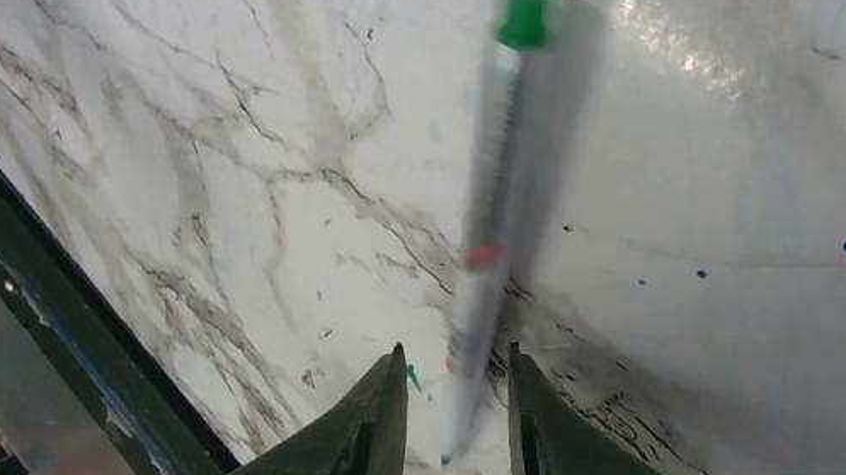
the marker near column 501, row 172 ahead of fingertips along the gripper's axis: 26 millimetres
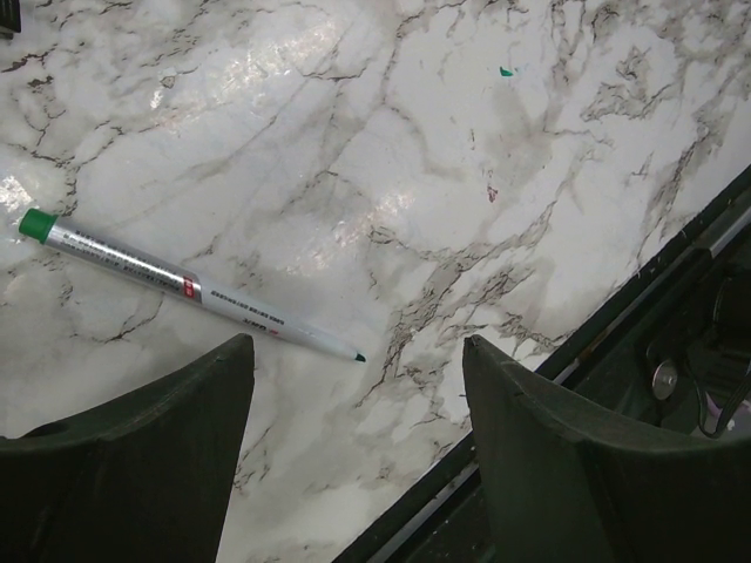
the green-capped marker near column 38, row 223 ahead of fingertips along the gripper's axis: 24 millimetres
